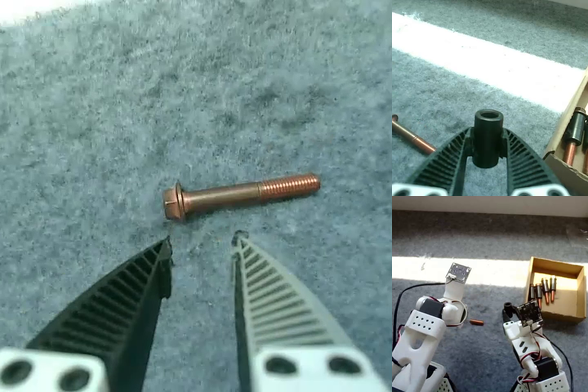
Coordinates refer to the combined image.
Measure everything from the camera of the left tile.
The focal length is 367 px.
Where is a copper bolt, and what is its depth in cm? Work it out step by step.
Pixel: (239, 194)
Edge pixels: (163, 205), (314, 174)
Apparent size = √((314 − 163)² + (205 − 174)²) = 154 px
Real size ≈ 7.4 cm
Depth = focal length × real size / apparent size = 367 × 7.4 / 154 = 17.6 cm
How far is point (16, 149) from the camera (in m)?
0.184
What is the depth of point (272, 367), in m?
0.074
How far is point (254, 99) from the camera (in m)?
0.177
